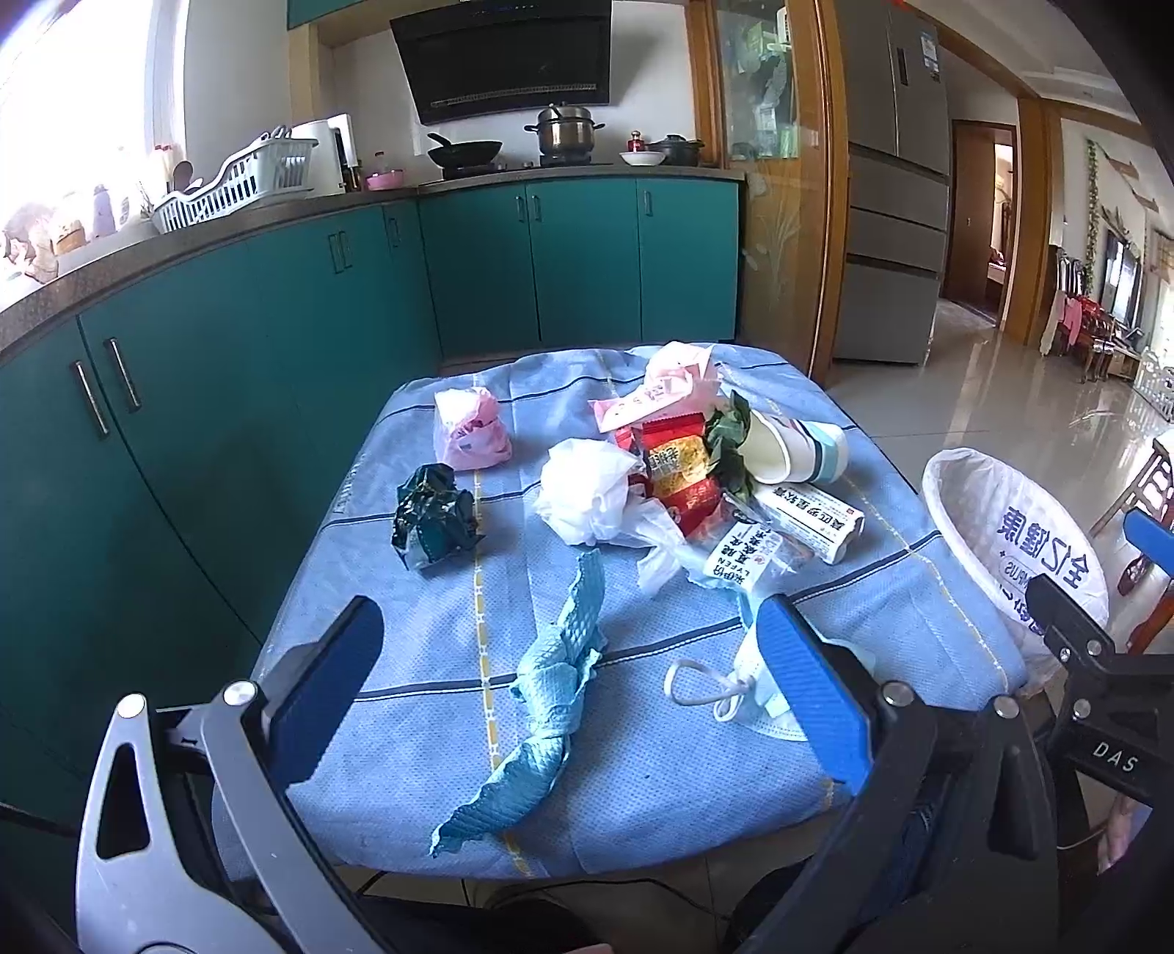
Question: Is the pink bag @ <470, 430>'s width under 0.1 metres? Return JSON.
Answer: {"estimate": true}

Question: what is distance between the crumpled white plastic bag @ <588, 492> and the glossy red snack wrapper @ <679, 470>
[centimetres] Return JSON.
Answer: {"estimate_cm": 8.1}

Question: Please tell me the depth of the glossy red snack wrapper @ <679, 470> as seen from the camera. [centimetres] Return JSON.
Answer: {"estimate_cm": 31.8}

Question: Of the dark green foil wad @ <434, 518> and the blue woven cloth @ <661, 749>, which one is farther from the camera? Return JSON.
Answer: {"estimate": "dark green foil wad"}

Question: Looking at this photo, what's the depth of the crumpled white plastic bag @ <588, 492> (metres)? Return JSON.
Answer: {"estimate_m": 0.276}

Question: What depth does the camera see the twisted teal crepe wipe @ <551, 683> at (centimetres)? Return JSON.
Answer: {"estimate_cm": 19.9}

